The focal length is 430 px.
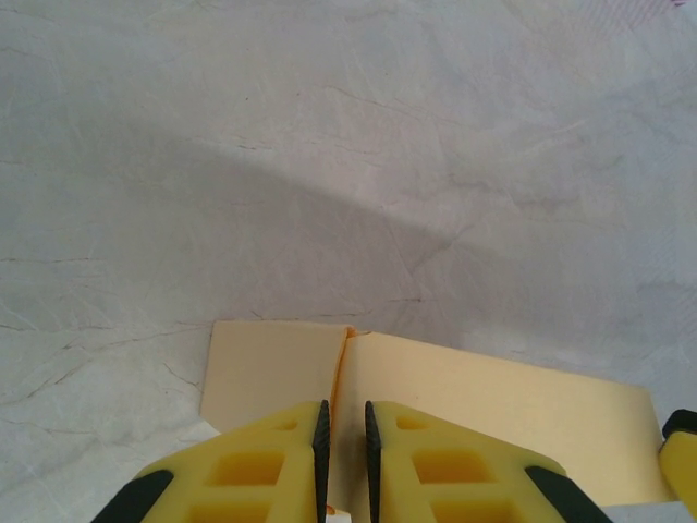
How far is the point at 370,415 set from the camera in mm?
82

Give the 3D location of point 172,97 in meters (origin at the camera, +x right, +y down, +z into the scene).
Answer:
(-0.073, -0.071, 0.182)

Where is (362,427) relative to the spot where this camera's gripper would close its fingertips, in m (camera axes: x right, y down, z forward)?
(0.004, 0.003, 0.006)

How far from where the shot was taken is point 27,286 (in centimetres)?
14.9

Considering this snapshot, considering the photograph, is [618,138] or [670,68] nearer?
[618,138]

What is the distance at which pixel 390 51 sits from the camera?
253mm

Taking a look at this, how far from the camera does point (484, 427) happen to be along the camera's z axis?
12.4 centimetres

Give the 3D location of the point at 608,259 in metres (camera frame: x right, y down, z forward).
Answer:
(0.233, -0.003, 0.371)

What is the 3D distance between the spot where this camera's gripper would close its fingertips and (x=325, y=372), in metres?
0.022

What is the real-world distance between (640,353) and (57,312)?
17.65 inches

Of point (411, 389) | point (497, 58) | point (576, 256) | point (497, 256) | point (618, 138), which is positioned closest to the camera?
point (411, 389)

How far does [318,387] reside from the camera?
0.114m

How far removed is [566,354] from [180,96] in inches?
12.30

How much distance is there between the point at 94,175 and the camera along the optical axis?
164 millimetres

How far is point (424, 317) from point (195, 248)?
13.4 cm

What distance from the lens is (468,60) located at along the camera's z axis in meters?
0.293

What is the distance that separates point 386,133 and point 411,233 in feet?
0.195

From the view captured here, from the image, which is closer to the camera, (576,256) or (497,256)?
(497,256)

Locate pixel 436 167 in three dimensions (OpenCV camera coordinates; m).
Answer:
(0.058, -0.059, 0.265)

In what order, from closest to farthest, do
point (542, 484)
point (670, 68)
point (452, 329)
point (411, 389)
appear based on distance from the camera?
point (542, 484) < point (411, 389) < point (452, 329) < point (670, 68)

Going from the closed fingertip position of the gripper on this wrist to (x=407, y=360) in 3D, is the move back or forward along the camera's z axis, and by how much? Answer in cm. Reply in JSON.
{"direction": "forward", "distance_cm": 2.2}

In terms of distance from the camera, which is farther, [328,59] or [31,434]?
[328,59]

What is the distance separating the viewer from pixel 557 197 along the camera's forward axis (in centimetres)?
33.6

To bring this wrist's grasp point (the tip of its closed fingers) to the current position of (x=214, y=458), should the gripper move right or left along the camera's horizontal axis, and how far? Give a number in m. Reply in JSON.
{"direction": "left", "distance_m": 0.021}

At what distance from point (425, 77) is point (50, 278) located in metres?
0.230

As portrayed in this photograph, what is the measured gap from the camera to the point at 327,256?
21.7 cm

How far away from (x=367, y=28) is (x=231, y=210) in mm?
140
